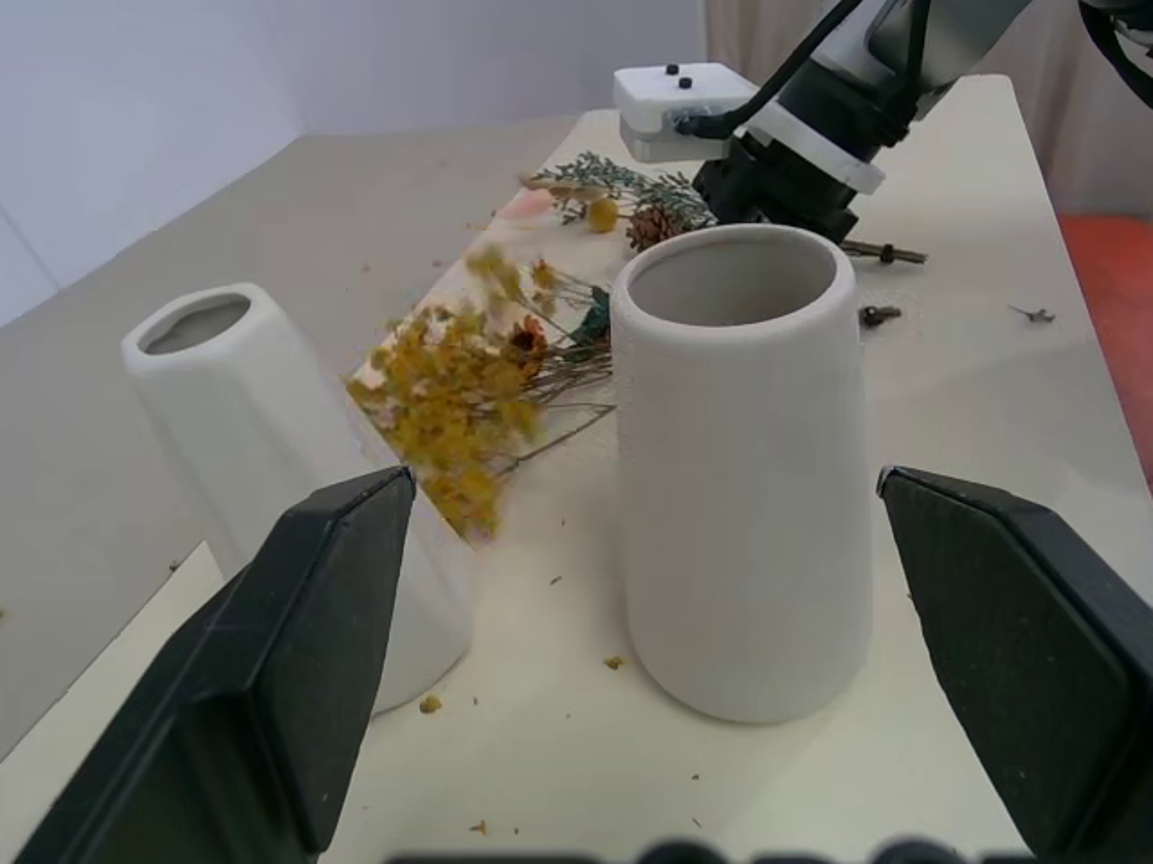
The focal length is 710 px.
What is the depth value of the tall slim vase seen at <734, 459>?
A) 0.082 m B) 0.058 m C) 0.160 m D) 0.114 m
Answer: C
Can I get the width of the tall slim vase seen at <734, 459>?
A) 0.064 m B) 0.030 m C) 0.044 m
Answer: A
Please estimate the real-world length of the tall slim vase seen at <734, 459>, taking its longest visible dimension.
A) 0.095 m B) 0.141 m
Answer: B
